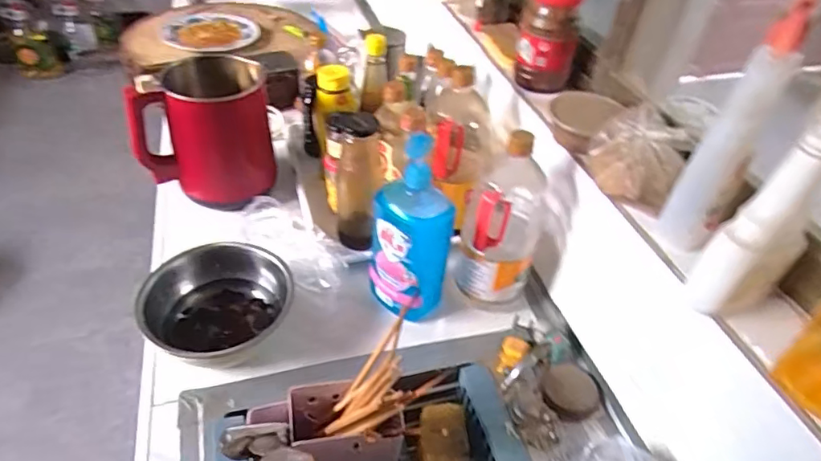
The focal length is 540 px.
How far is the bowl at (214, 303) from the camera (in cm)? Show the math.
Edges: (134, 303), (291, 303)
Physical span ≈ 22.6 cm
Span in pixels = 291 - 134 = 157 px
Distance = focal length × physical span / span in pixels = 540 × 22.6 / 157 = 77.7 cm
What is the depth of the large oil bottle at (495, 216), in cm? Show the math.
Edges: (529, 131), (480, 300)
Physical span ≈ 25.6 cm
Span in pixels = √((529 - 480)² + (300 - 131)²) = 176 px
Distance = focal length × physical span / span in pixels = 540 × 25.6 / 176 = 78.5 cm
